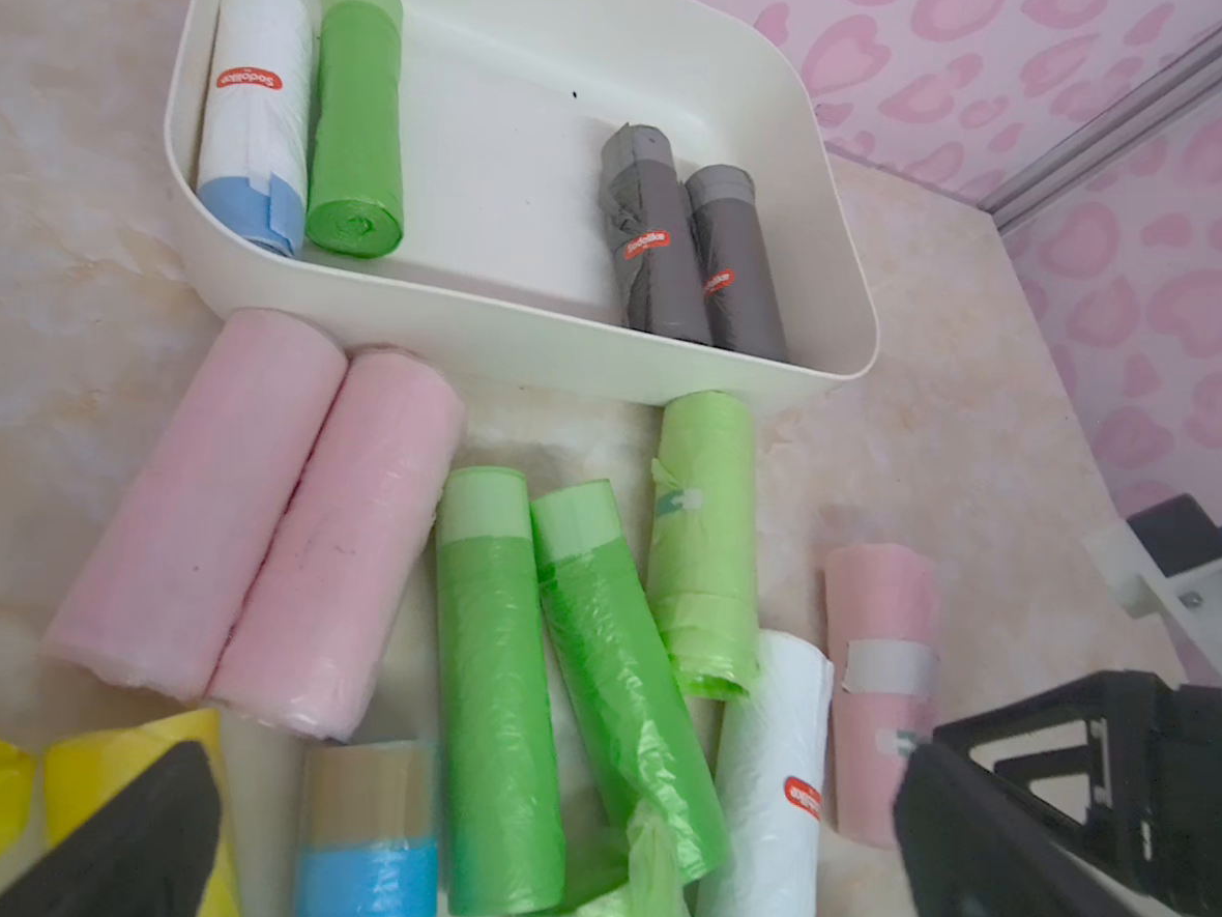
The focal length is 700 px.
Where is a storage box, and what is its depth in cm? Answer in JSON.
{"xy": [552, 48], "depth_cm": 46.2}
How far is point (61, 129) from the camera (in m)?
0.306
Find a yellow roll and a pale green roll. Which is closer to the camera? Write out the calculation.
Yellow roll: pixel (89, 765), depth ≈ 19.2 cm
Pale green roll: pixel (697, 557), depth ≈ 31.3 cm
Compare the depths: 19.2 < 31.3
Answer: yellow roll
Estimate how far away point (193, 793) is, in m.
0.088
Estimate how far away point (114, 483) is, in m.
0.259
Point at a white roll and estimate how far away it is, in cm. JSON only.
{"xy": [262, 57], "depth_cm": 31.3}
